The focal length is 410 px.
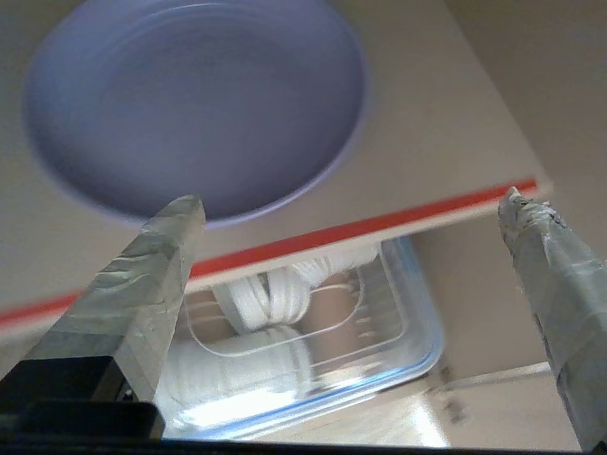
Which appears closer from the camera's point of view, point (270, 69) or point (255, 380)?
point (270, 69)

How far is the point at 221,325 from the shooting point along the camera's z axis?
1.396 ft

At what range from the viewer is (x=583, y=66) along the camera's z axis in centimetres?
19.7

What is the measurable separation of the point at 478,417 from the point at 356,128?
37.4 centimetres

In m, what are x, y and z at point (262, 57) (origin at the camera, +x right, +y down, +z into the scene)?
(-0.028, -0.117, 0.281)

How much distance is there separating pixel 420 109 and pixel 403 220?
83 millimetres

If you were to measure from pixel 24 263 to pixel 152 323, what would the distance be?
0.596ft

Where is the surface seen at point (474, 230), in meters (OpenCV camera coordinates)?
(0.147, 0.003, 0.342)

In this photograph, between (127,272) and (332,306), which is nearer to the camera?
(127,272)

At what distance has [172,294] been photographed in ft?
0.331

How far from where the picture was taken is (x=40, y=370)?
2.79 inches

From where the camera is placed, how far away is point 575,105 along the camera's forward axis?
0.208m

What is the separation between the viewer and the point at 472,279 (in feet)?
1.209

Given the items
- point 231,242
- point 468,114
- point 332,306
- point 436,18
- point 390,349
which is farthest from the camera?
point 332,306

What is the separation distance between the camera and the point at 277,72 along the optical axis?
0.273 metres

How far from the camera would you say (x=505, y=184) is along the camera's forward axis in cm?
24.4

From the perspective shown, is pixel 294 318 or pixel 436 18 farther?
pixel 294 318

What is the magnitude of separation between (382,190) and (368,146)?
32mm

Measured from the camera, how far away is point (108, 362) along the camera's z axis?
7.2cm

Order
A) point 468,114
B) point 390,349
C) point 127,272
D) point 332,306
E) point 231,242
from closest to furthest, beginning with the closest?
1. point 127,272
2. point 231,242
3. point 468,114
4. point 390,349
5. point 332,306

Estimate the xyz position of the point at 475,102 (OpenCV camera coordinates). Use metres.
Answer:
(0.116, -0.084, 0.269)

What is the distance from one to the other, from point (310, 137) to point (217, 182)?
6.1 centimetres

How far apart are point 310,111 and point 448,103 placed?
0.095 metres
